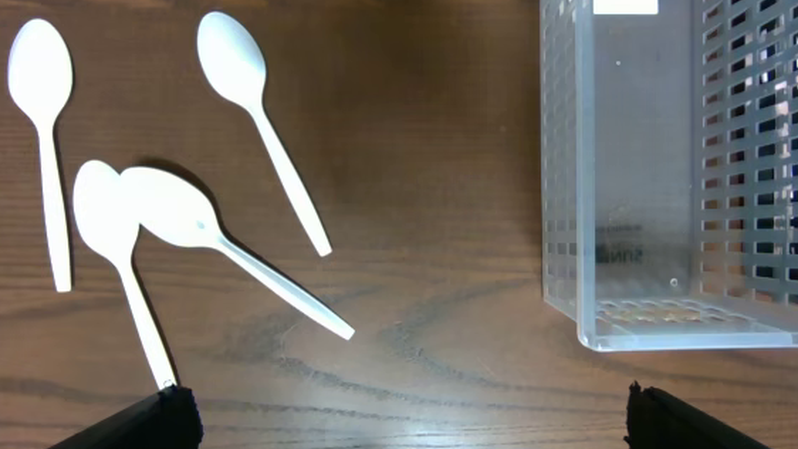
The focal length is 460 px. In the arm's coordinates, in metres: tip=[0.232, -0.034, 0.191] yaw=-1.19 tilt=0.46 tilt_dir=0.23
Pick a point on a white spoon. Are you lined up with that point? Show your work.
White spoon: at (40, 71)
Where the gripper would land: (383, 302)
Error right in the picture ≈ -0.212 m
Error up in the picture ≈ 0.141 m
Picture right, in the arm's axes = (cos(yaw), sin(yaw)) = (cos(-1.19), sin(-1.19)) = (0.372, -0.928)
Picture up, in the arm's axes = (-sin(yaw), cos(yaw)) = (0.928, 0.372)
Move = error right · picture right + error up · picture up = -0.212 · (0.372, -0.928) + 0.141 · (0.928, 0.372) = (0.052, 0.249) m
New position = tip + move = (0.232, -0.034) + (0.052, 0.249) = (0.284, 0.215) m
Distance to move = √(0.052² + 0.249²) = 0.254 m
Lined up (within 0.02 m)? 0.254 ≥ 0.02, so no
